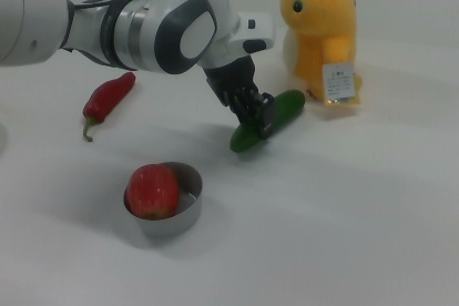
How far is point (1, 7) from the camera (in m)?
0.628
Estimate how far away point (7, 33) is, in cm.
63.9
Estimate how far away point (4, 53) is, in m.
0.654
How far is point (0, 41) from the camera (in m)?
0.639
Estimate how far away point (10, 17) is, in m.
0.637
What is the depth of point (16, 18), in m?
0.642
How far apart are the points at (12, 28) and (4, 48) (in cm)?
2.2
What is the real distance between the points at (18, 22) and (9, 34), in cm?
1.4
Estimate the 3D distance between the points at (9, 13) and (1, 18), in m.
0.009
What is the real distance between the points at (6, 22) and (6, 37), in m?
0.015
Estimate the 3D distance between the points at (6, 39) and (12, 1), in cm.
3.7
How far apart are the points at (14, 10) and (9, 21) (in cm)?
1.2
